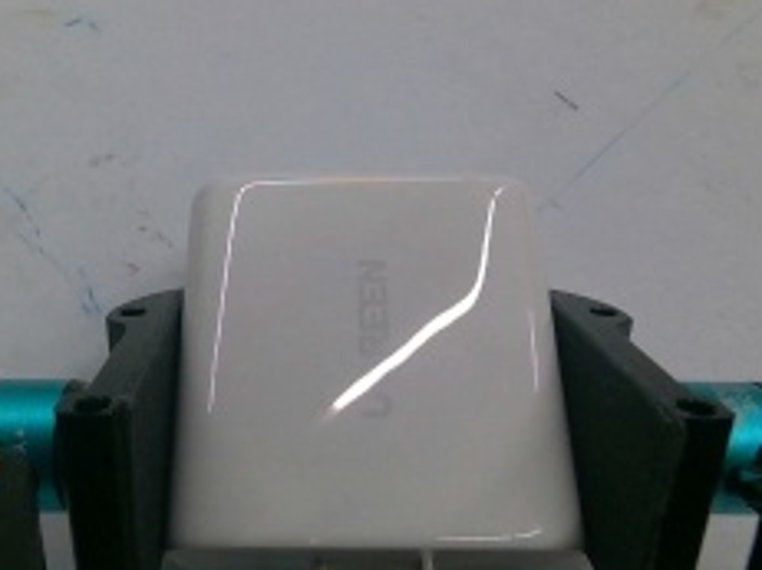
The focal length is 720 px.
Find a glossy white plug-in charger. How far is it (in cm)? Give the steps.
Location: (371, 439)
Edge pixels: (183, 369), (555, 369)
Apparent span = 555 - 183 = 372 px
Actual span: about 4.0 cm
Depth = focal length * actual span / apparent span = 720 * 4.0 / 372 = 7.7 cm
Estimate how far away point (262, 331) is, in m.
0.078
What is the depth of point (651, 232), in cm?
12.3
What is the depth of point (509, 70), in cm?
13.7
